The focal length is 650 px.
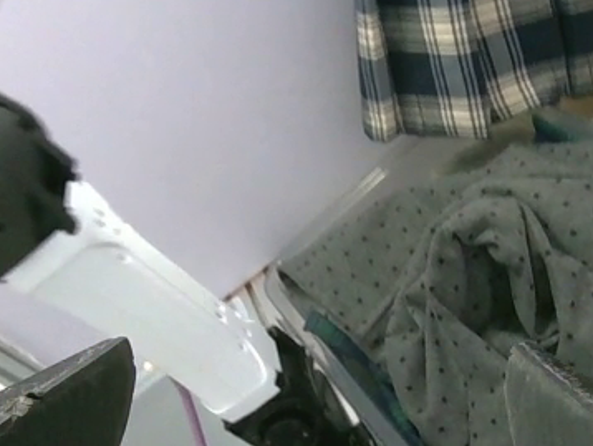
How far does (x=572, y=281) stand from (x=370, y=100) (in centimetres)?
27.7

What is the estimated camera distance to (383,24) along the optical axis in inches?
23.13

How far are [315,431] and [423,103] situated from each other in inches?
12.44

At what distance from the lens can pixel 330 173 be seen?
0.769 m

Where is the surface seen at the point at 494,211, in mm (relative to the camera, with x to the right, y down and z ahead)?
(135, -8, 440)

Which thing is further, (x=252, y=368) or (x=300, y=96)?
(x=300, y=96)

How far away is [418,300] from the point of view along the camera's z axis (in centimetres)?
50.5

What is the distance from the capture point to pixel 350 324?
0.560m

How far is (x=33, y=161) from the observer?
0.355 metres

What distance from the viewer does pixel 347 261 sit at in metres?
0.588

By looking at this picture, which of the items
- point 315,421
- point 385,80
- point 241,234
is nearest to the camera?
point 315,421

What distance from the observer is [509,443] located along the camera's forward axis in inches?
16.59

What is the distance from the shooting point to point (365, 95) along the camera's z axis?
0.628 metres

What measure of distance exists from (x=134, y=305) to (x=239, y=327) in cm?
8.6

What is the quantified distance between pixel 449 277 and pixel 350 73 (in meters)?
0.338

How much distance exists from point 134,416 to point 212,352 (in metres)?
0.397

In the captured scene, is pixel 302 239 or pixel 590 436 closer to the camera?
pixel 590 436

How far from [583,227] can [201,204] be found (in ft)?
1.392

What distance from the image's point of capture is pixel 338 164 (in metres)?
0.766

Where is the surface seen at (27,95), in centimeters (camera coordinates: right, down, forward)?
(-24.8, -11.7, 62.8)

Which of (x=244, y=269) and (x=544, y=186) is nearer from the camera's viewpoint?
(x=544, y=186)

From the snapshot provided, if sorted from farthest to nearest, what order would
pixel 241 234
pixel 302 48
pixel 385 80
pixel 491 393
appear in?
pixel 241 234 → pixel 302 48 → pixel 385 80 → pixel 491 393

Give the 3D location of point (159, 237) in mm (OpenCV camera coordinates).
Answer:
(-153, 18, 744)
